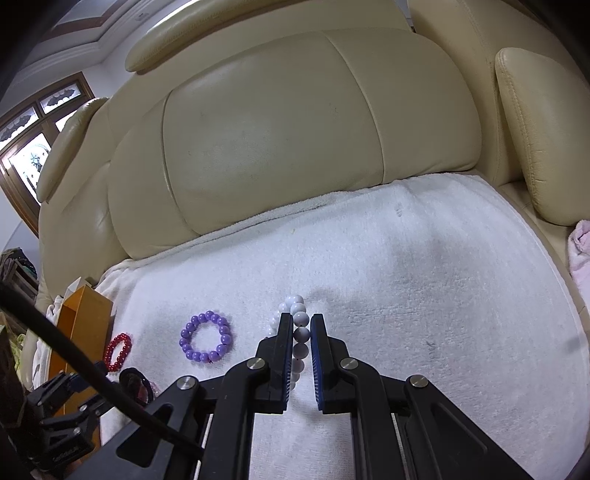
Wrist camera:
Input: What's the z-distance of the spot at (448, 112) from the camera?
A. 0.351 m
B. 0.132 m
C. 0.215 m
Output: C
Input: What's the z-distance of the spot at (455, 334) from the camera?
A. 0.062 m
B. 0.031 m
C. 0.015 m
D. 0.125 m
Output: D
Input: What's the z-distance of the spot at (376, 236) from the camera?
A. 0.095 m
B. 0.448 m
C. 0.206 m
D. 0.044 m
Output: C
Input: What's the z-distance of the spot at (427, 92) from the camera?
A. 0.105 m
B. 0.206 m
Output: B
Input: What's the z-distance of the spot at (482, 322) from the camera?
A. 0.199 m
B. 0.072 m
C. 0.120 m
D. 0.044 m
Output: C
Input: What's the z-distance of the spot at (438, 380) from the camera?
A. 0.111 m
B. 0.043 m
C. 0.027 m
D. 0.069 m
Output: A
